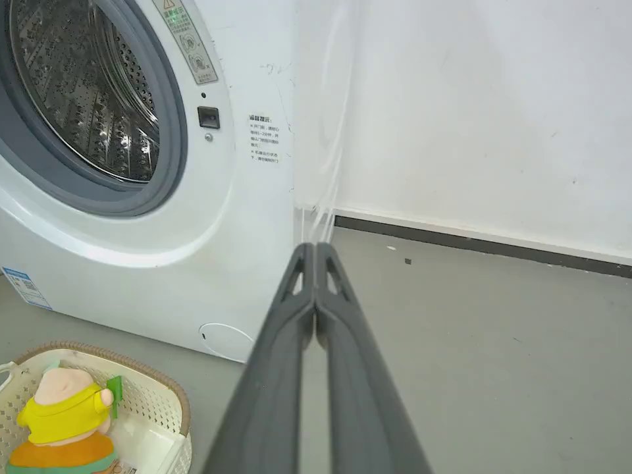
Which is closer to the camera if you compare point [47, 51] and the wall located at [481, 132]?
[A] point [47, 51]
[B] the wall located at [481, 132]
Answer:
[A] point [47, 51]
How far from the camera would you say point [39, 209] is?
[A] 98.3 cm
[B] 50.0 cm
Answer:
[B] 50.0 cm
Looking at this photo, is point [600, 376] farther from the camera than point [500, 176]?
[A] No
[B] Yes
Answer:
[A] No
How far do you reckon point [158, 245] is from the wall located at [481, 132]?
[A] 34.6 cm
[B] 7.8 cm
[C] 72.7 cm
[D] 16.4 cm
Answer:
[C] 72.7 cm
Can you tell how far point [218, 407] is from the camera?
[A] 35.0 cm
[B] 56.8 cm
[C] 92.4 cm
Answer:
[B] 56.8 cm
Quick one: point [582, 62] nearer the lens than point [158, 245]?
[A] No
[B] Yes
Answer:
[A] No
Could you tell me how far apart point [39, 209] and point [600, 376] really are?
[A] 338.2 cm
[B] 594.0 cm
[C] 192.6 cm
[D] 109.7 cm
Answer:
[D] 109.7 cm
